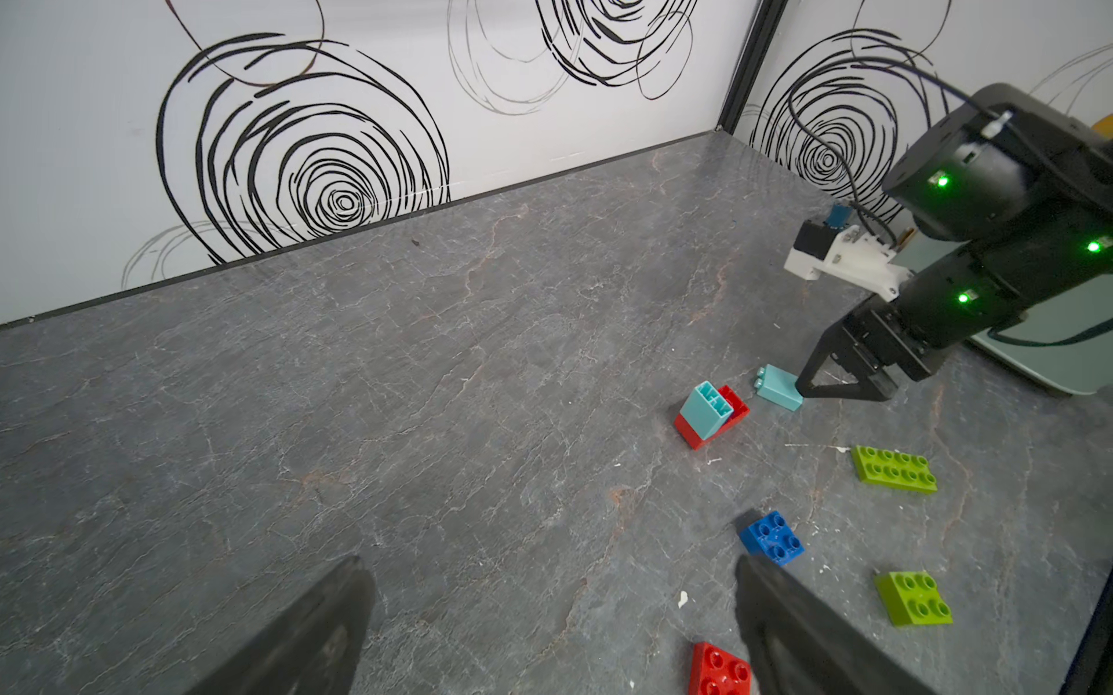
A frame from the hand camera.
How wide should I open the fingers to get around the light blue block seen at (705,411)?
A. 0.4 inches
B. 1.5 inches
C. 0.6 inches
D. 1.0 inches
B.
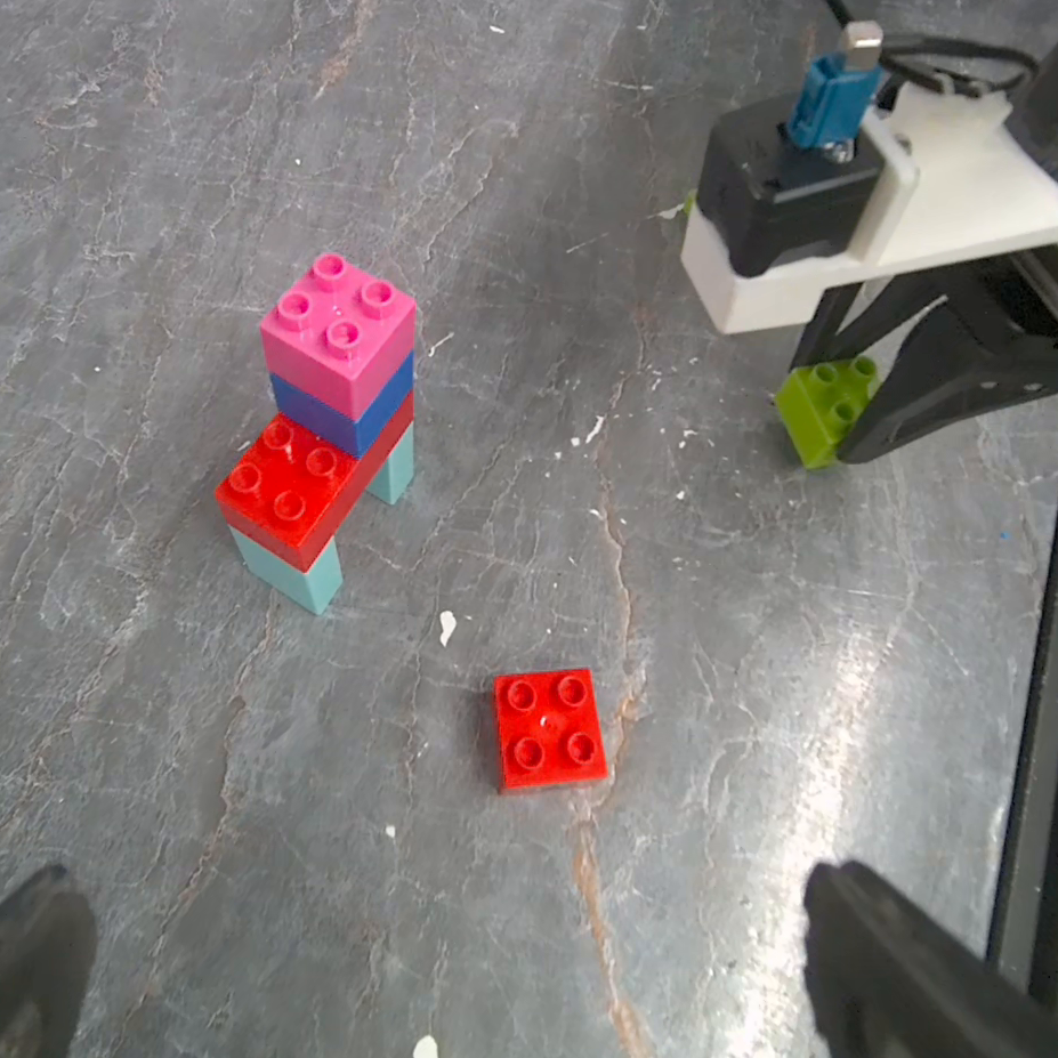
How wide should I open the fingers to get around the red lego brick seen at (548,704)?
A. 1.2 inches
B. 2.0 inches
A.
